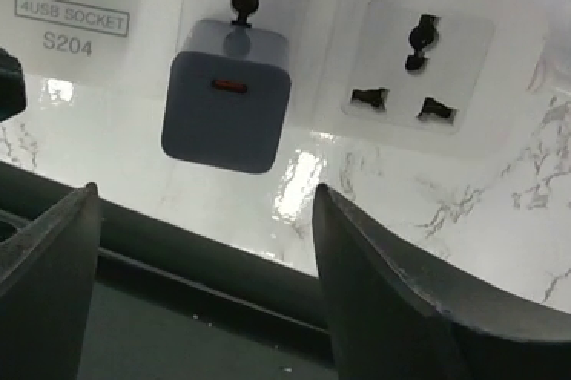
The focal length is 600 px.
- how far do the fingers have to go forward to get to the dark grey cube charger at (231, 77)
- 1.6 cm
